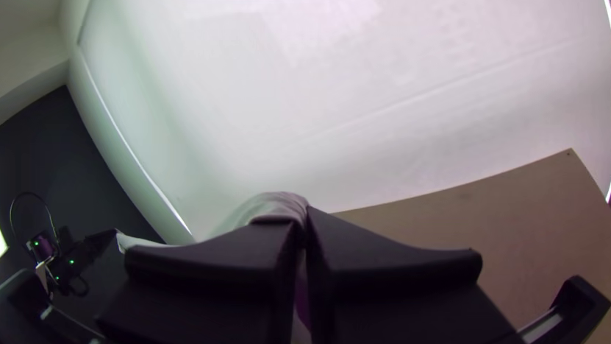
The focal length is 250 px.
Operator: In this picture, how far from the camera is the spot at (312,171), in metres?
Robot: ~0.70 metres.
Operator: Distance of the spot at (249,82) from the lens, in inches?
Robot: ~24 inches.
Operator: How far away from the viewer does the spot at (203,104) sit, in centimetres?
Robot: ~72 centimetres.
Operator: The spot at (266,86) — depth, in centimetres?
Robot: ~61 centimetres.
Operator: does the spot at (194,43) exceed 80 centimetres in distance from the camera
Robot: No.
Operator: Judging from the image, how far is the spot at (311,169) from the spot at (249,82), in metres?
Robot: ~0.29 metres.
